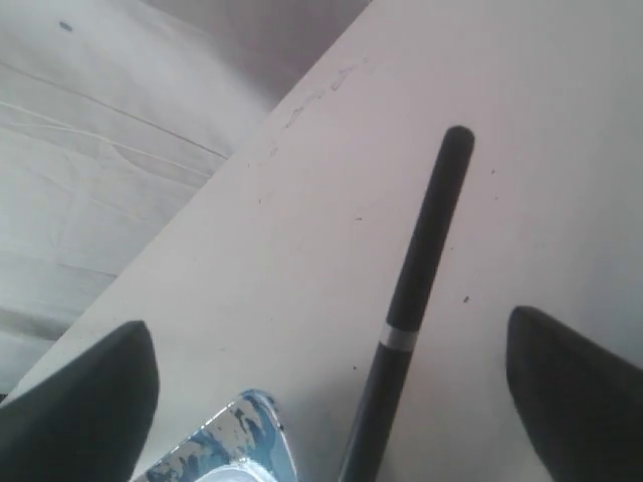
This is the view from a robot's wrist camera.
distance from camera to the spot at (128,328):
11 centimeters
closer to camera (the spot at (448,170) vs the spot at (364,35)):
The spot at (448,170)
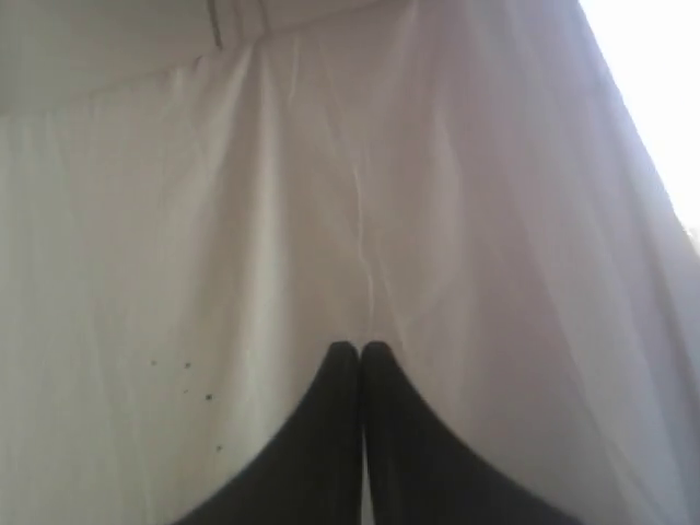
distance from camera to the spot at (486,231):
84 centimeters
closer to camera (the spot at (148,123) vs the spot at (183,447)):
The spot at (183,447)
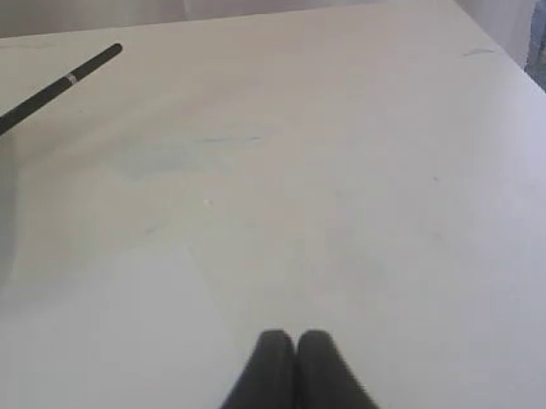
distance from camera to the spot at (479,242):
37 centimeters
closer to camera (the spot at (126,367) vs the spot at (191,90)):
The spot at (126,367)
